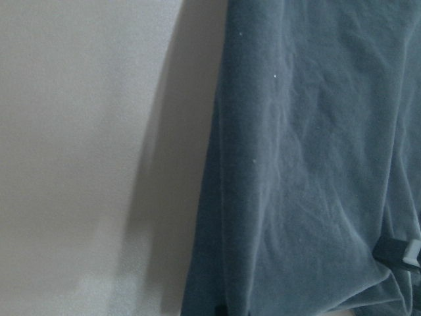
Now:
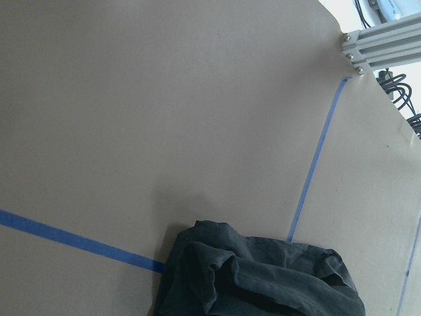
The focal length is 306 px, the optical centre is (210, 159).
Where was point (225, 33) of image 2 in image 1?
out of view
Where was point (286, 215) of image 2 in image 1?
out of view
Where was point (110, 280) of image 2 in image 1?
out of view
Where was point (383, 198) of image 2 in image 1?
out of view
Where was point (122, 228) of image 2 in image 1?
out of view
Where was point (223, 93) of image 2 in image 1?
out of view
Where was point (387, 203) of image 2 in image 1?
out of view
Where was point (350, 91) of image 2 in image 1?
out of view
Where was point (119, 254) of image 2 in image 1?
out of view
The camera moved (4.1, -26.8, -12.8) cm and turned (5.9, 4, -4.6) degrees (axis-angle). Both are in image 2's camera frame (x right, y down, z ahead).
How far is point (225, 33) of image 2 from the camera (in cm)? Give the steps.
In image 1: out of view, so can't triangulate
Estimated depth ≈ 33.6 cm
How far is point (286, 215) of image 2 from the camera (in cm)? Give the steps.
In image 1: out of view, so can't triangulate
Estimated depth ≈ 40.4 cm
